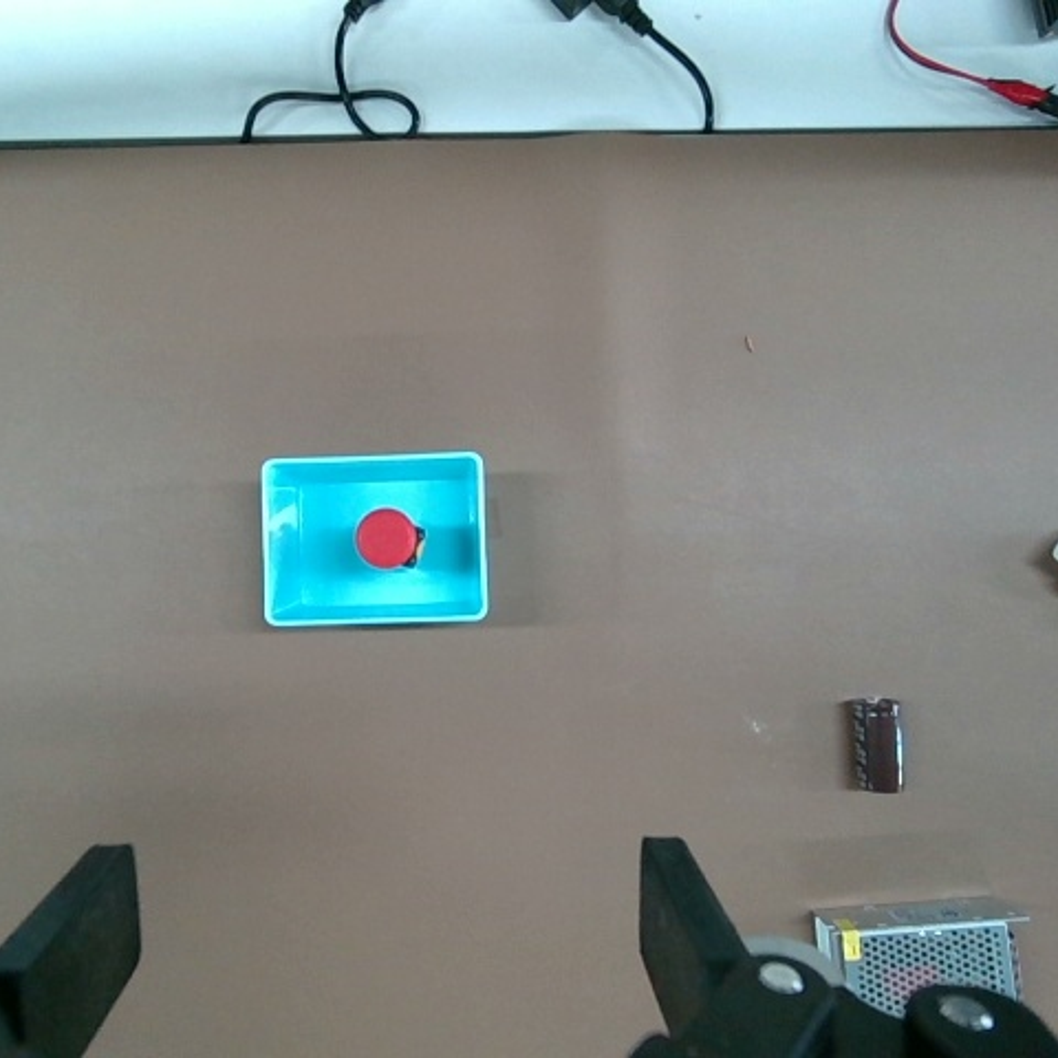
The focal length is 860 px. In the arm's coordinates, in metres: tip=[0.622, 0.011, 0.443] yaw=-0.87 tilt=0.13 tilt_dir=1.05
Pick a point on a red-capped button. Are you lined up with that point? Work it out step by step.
Red-capped button: pixel (384, 538)
Where the gripper would land: (464, 647)
Gap right in the image ≈ -0.046 m
Gap up in the image ≈ 0.076 m
Image right, in the arm's axes = (cos(yaw), sin(yaw)) = (cos(-0.87), sin(-0.87)) = (0.645, -0.764)
Image up, in the arm's axes = (-sin(yaw), cos(yaw)) = (0.764, 0.645)
Move = gap right · image right + gap up · image up = -0.046 · (0.645, -0.764) + 0.076 · (0.764, 0.645) = (0.028, 0.084) m
Target = tip + move = (0.622, 0.011) + (0.028, 0.084) = (0.650, 0.095) m
Length of the move = √(0.028² + 0.084²) = 0.089 m
Lined up (within 0.02 m)? 0.089 ≥ 0.02, so no
